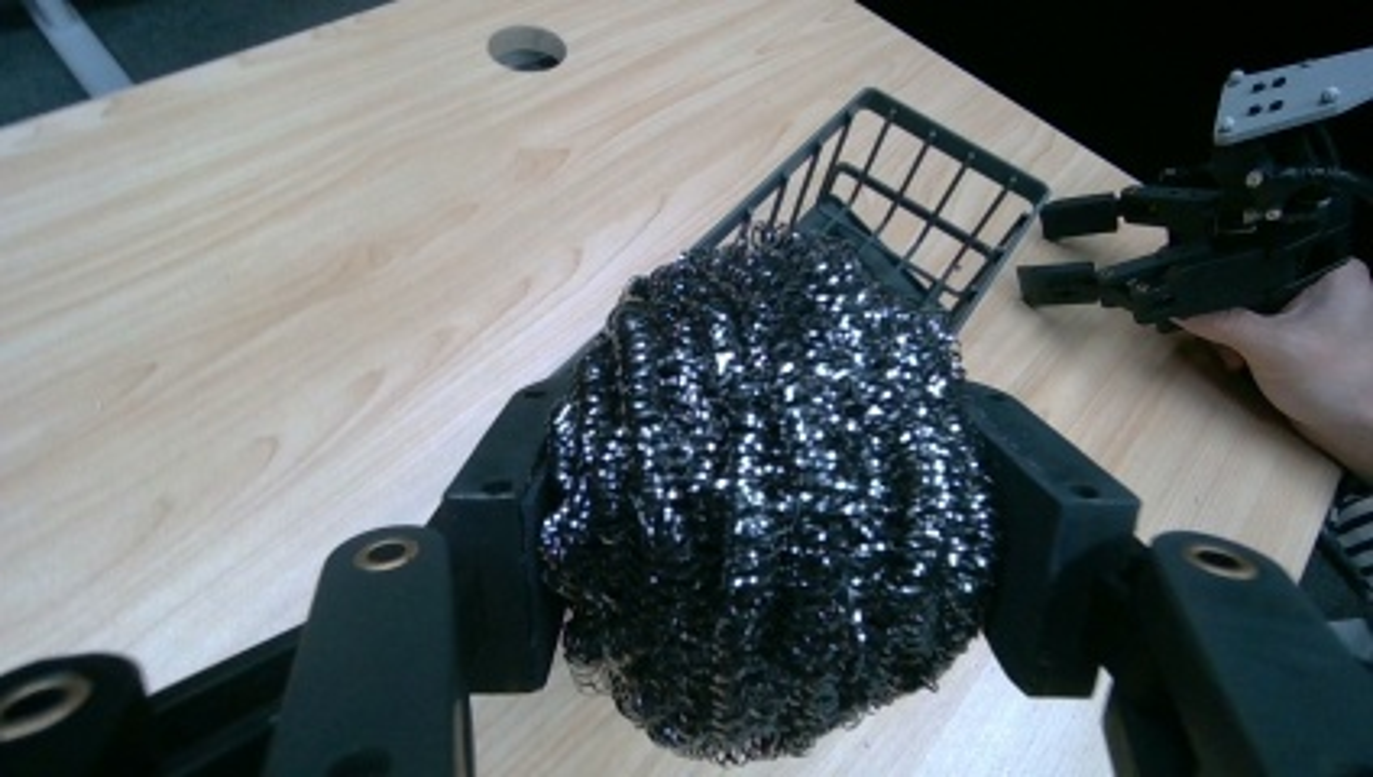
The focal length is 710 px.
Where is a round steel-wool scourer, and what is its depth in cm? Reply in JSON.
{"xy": [769, 532], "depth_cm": 7.1}
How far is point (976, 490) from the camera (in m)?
0.08
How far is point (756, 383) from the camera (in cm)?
7.8
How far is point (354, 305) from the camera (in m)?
0.33
